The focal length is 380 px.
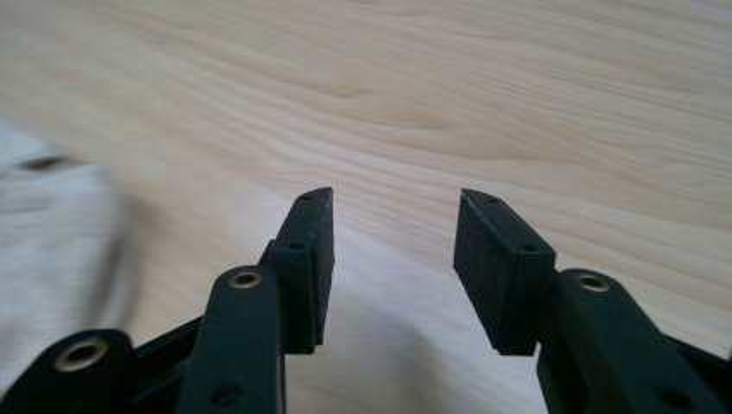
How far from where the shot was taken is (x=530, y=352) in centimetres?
7.6

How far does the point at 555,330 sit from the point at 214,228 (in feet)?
0.411

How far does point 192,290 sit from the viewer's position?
0.132 meters

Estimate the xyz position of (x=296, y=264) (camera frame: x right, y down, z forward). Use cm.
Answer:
(-1.3, 1.1, 7.3)

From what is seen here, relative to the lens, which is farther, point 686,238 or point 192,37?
point 192,37

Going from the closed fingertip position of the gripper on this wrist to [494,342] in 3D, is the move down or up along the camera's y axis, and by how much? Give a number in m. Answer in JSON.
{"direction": "down", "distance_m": 0.021}

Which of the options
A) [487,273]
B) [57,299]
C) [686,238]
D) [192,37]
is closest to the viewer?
[487,273]

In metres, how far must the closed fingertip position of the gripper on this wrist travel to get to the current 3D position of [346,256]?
0.036

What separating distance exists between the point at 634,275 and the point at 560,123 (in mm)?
86

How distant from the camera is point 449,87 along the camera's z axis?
208 millimetres

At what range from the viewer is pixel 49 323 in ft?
0.373

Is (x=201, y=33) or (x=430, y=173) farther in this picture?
(x=201, y=33)

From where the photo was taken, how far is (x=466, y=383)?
4.57 inches

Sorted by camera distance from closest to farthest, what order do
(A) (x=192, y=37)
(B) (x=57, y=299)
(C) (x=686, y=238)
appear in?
1. (B) (x=57, y=299)
2. (C) (x=686, y=238)
3. (A) (x=192, y=37)

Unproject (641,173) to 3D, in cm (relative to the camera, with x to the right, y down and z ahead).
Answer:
(12.7, -1.5, 17.2)

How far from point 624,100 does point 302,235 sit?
0.690 ft

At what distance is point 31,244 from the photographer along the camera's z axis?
0.134 metres

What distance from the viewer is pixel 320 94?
0.661 ft

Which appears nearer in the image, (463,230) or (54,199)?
(463,230)

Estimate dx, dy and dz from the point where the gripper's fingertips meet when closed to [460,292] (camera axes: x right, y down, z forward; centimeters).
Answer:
(2.5, 2.4, 2.2)

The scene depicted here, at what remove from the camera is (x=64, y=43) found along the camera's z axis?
22.7 cm

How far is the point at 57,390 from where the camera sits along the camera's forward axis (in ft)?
0.158

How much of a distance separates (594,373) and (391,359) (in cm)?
7.7

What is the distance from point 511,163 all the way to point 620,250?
0.186 ft

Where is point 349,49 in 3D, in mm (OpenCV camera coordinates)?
(-10, -97, 229)

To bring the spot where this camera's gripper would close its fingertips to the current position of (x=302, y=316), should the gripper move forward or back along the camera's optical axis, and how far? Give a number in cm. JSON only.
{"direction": "back", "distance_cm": 3.6}

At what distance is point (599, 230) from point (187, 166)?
7.03 inches
